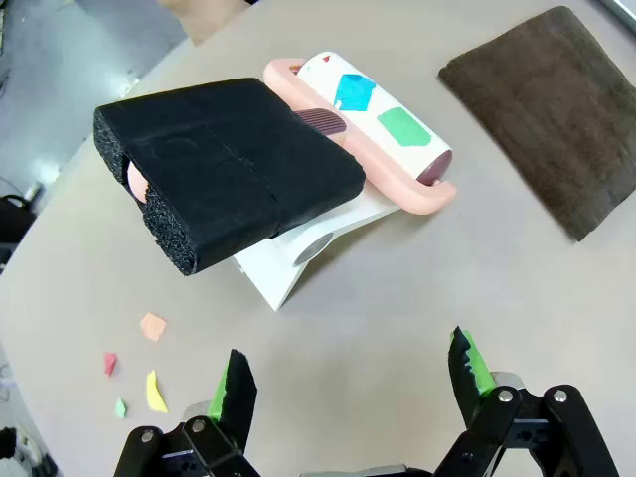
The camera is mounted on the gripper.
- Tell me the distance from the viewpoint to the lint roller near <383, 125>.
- 18.5 cm, roughly.
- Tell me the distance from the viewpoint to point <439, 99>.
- 24.5 cm, roughly.
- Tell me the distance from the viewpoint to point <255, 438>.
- 24.0 cm, roughly.
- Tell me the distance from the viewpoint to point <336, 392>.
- 23.5 cm, roughly.
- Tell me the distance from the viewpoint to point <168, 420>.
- 25.3 cm, roughly.
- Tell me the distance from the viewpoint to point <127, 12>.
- 129.5 cm, roughly.
